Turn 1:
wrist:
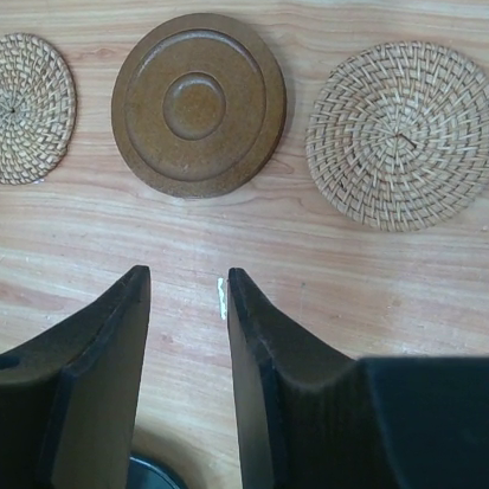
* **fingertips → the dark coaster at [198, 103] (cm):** 15.5
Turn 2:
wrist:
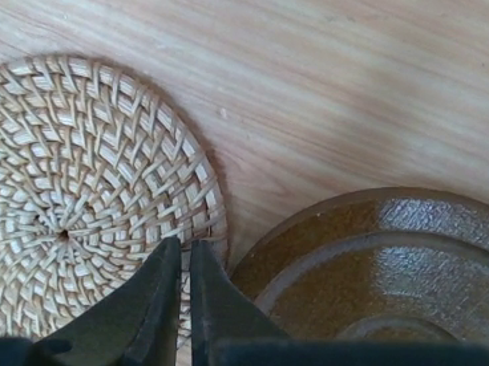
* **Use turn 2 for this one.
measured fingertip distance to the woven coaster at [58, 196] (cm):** 4.3
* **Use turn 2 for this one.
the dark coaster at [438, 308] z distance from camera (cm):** 13.5
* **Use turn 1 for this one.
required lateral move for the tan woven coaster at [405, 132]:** right
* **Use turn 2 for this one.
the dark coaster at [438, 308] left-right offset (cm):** right 6.7
